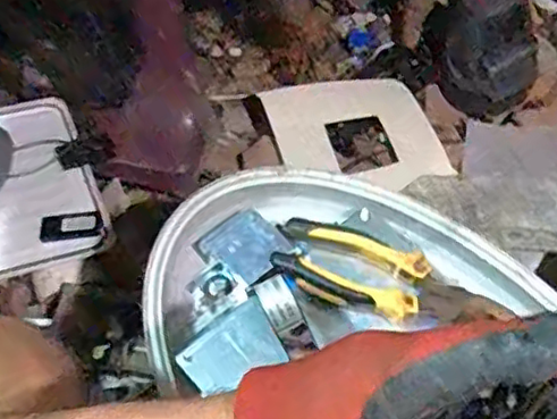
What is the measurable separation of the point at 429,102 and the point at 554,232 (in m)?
0.579

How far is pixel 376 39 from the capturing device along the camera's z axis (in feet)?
4.190

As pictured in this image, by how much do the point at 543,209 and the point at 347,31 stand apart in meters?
0.725

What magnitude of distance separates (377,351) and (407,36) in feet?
3.253

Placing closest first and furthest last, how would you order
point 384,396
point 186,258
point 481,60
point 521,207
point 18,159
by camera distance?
point 384,396, point 186,258, point 521,207, point 18,159, point 481,60

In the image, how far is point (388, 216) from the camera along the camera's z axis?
1.898 ft

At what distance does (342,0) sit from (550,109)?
408mm

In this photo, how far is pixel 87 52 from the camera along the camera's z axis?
3.911 feet

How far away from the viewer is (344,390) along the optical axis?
264 mm

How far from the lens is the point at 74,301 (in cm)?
90.9

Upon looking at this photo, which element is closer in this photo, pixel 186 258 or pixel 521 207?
pixel 186 258

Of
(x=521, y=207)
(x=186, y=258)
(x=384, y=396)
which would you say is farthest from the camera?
(x=521, y=207)

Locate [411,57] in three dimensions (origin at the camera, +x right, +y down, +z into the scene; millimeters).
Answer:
(217, -247, 1189)

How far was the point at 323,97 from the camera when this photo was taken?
1.132 metres

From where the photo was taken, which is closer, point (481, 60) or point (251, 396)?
point (251, 396)

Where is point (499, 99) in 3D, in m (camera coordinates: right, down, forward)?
(0.351, -0.174, 1.144)

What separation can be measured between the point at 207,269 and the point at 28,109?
0.583 meters

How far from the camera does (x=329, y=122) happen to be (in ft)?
3.657

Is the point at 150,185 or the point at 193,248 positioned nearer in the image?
the point at 193,248

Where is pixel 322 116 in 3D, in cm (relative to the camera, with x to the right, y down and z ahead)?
(6.9, -14.2, 111.8)

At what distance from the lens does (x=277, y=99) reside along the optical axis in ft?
3.786

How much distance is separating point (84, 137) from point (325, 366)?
2.637 feet

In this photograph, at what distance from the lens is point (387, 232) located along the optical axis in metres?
0.581
